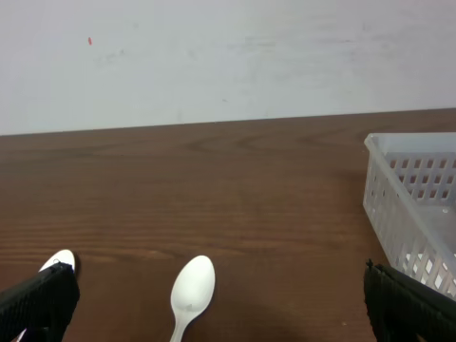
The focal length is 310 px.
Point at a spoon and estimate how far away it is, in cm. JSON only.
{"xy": [194, 283], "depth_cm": 28.6}
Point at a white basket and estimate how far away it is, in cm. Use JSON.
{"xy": [441, 203], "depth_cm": 35.9}
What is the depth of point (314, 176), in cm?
43.5
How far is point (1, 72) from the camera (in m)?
0.553
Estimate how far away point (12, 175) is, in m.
0.484
